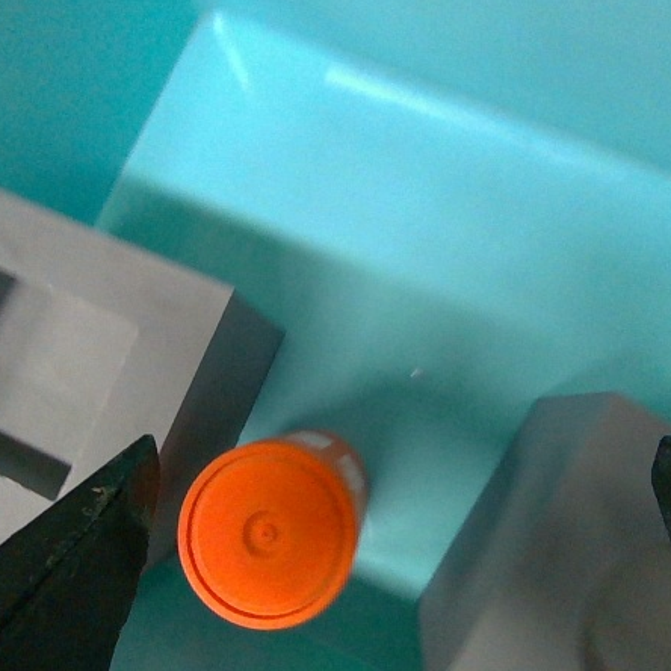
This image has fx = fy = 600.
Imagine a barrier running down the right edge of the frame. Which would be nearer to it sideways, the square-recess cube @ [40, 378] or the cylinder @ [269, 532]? the cylinder
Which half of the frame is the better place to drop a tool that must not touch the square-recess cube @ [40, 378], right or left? right
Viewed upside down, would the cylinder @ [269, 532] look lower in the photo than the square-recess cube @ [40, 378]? no
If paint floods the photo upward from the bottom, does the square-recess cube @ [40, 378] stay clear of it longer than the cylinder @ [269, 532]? yes
